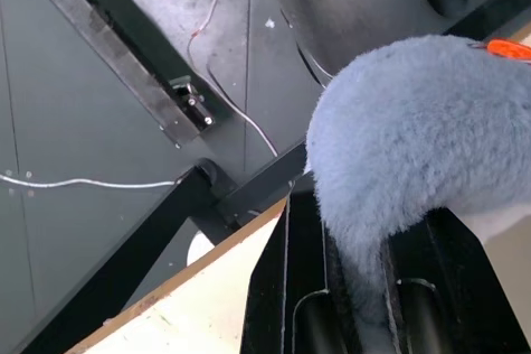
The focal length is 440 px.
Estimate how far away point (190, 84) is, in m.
0.855
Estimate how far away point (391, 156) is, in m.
0.071
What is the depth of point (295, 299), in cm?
6.3
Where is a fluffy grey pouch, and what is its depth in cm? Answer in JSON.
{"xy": [447, 124], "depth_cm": 7.2}
